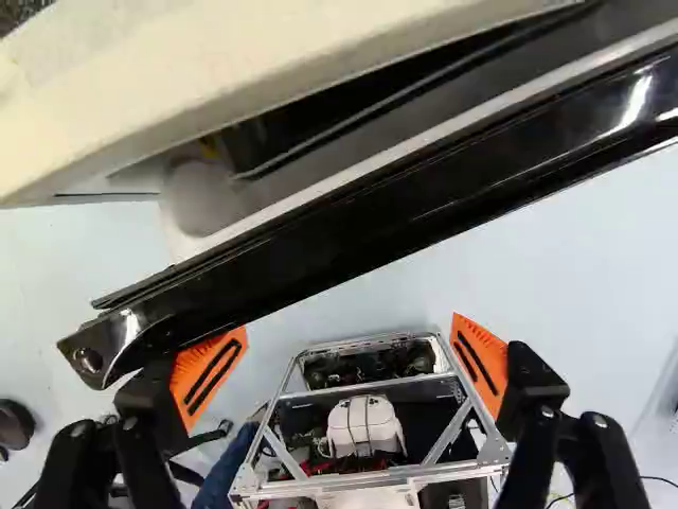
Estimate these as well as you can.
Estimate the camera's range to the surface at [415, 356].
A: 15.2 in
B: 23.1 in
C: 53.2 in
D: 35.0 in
D
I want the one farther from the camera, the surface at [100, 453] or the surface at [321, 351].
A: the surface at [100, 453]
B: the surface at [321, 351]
B
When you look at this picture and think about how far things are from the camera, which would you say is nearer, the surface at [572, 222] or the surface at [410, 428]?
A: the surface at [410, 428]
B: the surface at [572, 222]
A
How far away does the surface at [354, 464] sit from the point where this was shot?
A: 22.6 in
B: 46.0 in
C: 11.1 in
A
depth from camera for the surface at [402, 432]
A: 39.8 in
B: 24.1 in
B
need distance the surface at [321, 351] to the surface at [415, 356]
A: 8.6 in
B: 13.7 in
B
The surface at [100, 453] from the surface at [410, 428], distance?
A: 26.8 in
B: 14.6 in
A
